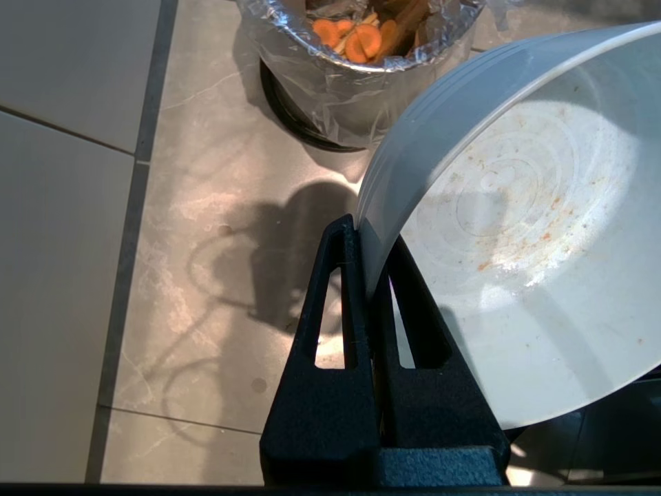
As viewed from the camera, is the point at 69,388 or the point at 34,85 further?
the point at 69,388

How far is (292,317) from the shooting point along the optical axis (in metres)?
0.653

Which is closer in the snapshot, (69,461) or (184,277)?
(69,461)

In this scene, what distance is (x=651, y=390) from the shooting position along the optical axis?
425 mm

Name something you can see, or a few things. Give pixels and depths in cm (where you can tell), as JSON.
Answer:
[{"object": "dish", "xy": [569, 227]}, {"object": "trash bin", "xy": [362, 41], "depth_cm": 60.1}]

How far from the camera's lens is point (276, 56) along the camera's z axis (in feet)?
1.187

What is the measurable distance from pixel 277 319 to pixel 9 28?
461 millimetres

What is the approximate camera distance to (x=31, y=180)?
333 mm

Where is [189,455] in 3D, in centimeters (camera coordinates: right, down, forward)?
(-21.0, 30.8, 65.3)

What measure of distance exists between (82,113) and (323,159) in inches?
12.86

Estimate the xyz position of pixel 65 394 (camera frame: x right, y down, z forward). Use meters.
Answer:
(-0.272, 0.151, 0.449)

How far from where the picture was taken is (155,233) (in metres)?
0.630

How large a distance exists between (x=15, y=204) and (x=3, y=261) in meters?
0.042

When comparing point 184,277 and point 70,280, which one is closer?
point 70,280

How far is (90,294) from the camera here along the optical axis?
46.6 centimetres

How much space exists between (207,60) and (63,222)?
34.1 cm

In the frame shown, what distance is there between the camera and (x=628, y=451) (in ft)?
1.415

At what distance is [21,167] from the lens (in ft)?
1.049
